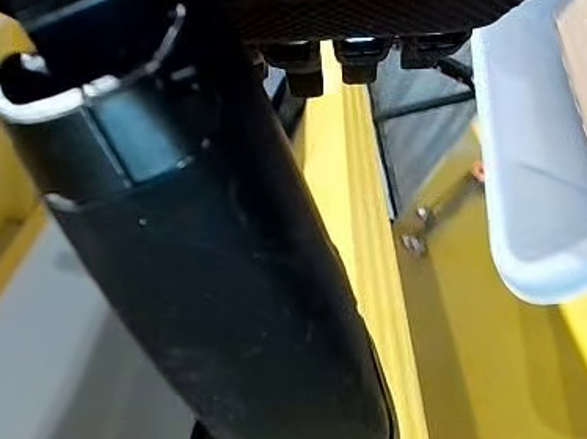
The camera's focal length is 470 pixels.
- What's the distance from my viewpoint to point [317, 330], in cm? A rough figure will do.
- about 7 centimeters
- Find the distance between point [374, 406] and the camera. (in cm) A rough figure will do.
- about 8 centimeters
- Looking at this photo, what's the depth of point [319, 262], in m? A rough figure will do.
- about 0.06 meters
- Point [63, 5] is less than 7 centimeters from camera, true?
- yes
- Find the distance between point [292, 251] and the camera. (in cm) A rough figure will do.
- about 6 centimeters
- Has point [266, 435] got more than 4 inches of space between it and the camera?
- no
